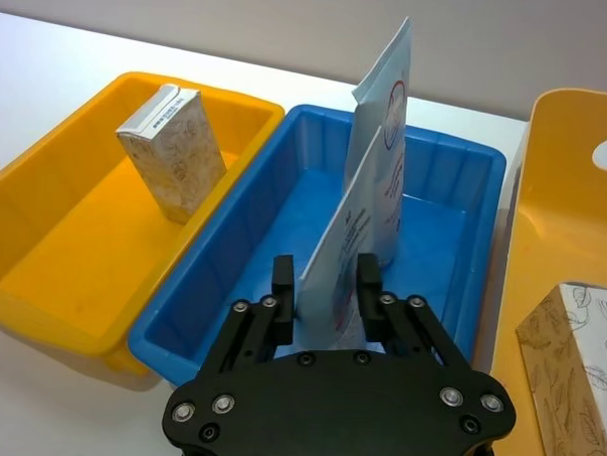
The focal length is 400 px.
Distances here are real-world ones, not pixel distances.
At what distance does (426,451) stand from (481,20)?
40.1cm

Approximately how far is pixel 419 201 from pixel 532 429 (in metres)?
0.20

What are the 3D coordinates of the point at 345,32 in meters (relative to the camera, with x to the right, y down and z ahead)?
(0.047, -0.219, 0.438)

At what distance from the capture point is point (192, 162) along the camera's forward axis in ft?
1.05

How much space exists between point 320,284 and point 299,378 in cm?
4.1

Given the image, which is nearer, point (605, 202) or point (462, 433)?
point (462, 433)

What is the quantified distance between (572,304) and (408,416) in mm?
182

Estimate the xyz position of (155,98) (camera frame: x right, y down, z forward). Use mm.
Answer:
(-112, -98, 298)

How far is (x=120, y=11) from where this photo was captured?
0.55m

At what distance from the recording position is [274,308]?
0.15m

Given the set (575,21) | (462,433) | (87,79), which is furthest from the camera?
(87,79)

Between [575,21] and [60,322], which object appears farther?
[575,21]

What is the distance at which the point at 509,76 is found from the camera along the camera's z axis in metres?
0.40

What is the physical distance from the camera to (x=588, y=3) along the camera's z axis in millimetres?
325

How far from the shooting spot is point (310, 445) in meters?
0.10

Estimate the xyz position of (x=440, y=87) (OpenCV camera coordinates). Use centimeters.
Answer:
(15.6, -16.0, 44.2)

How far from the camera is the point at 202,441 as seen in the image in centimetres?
10.0

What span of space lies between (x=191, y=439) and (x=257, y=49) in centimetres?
49.6

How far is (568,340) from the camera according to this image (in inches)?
8.72

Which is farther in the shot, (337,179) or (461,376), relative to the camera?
(337,179)

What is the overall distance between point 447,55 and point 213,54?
0.31 metres

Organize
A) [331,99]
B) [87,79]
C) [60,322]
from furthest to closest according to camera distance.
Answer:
[87,79], [331,99], [60,322]

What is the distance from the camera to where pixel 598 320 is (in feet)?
0.72
